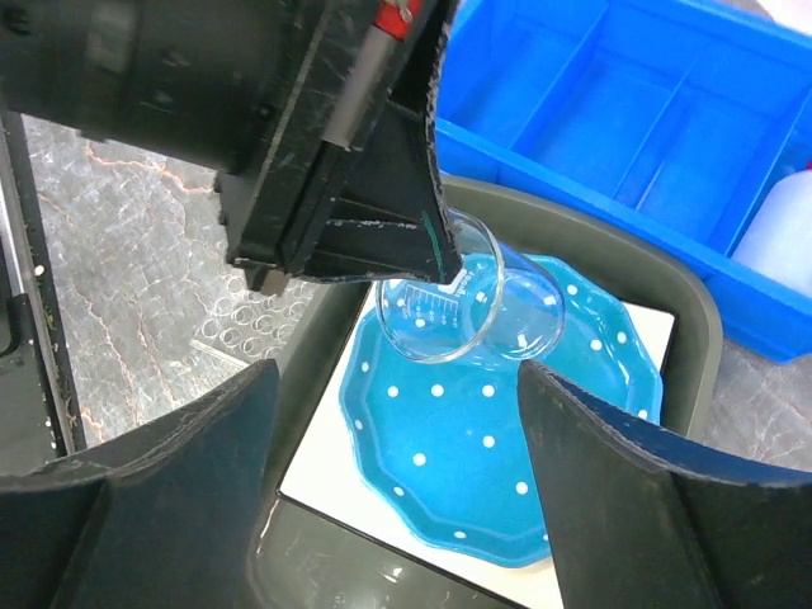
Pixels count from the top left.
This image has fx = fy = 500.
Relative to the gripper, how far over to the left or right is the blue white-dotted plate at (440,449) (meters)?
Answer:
0.026 meters right
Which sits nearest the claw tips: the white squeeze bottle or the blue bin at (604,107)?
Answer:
the white squeeze bottle
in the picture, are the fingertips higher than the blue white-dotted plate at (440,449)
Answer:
yes
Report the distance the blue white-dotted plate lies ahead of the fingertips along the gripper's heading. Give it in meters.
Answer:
approx. 0.052 meters
